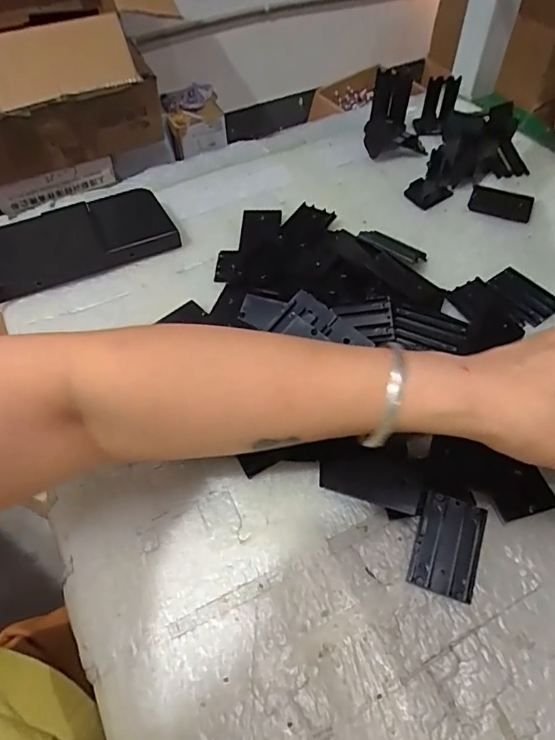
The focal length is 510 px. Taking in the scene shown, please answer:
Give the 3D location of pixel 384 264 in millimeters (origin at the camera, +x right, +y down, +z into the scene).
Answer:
(86, -85, 410)

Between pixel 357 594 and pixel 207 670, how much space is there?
9.0cm

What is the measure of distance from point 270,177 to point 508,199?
229mm

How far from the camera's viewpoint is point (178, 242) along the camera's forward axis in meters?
0.456

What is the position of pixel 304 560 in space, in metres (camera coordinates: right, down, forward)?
(0.016, 0.112, 0.299)

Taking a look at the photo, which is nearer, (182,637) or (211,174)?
(182,637)

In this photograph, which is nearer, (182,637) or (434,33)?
(182,637)

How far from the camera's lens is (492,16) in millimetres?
542

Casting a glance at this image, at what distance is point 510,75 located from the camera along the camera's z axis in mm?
1447

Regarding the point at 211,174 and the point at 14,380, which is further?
the point at 211,174

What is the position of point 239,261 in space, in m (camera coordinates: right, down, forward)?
(-0.032, -0.091, 0.432)

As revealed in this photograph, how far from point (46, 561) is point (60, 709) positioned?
83.9 cm

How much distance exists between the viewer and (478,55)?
57.4cm

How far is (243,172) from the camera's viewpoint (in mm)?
528

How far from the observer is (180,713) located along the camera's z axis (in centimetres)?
25.9

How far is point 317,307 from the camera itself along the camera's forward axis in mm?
379

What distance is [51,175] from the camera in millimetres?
1393

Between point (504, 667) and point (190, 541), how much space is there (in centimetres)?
18.3

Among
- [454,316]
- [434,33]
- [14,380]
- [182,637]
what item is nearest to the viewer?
[14,380]

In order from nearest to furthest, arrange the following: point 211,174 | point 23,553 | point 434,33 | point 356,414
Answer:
point 356,414
point 211,174
point 23,553
point 434,33

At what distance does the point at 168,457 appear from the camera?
26.9 cm

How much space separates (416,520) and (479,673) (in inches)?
3.23

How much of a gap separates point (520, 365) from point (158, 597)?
23.3cm
